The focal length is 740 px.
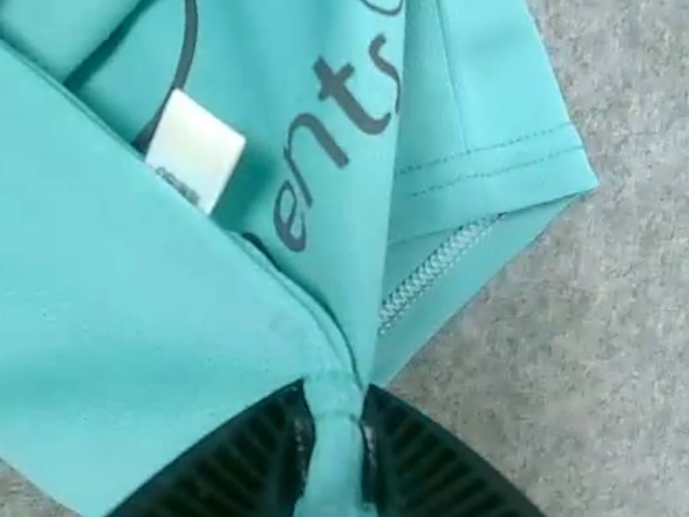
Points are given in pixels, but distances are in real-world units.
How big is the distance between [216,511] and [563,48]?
0.16 m

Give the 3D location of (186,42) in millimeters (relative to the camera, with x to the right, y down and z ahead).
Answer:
(-33, -46, 162)

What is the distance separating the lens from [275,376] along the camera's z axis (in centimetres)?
14.1

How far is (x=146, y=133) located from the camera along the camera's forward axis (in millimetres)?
164

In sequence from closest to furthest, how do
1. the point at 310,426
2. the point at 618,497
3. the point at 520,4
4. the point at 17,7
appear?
the point at 310,426, the point at 17,7, the point at 520,4, the point at 618,497

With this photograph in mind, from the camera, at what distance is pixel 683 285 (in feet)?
0.76

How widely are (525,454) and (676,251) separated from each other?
3.12 inches

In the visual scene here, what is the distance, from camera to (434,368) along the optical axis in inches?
8.30

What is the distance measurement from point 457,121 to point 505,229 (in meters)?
0.03

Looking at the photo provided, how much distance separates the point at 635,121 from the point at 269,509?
0.17m

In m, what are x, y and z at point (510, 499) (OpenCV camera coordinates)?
(0.022, 0.032, 0.099)

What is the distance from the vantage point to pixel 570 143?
0.658 feet

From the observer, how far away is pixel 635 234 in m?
0.22

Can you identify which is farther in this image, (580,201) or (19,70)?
(580,201)

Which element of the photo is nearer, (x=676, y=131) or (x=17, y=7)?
(x=17, y=7)

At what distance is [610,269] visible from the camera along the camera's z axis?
222mm

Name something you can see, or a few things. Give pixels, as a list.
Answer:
- teal shirt [95, 212]

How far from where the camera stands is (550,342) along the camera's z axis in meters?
0.22
